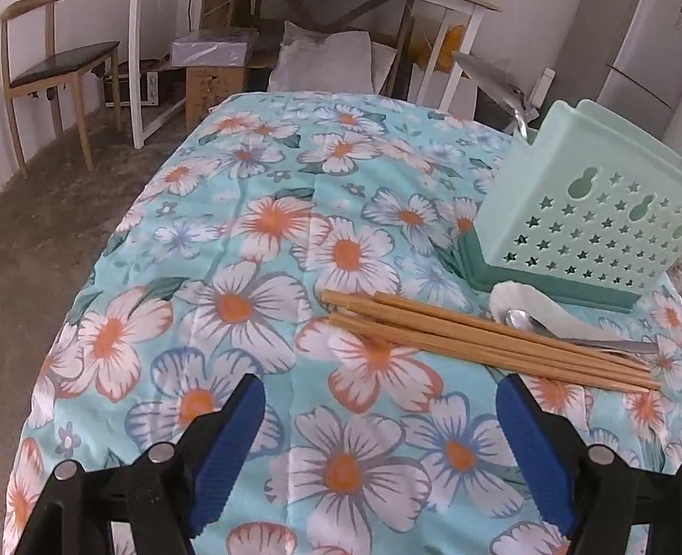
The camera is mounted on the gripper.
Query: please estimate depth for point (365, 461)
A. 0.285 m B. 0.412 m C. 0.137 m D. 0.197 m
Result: C.
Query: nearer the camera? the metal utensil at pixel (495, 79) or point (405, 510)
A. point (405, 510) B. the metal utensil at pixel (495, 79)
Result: A.
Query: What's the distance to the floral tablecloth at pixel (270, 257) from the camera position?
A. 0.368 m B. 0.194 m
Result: B.
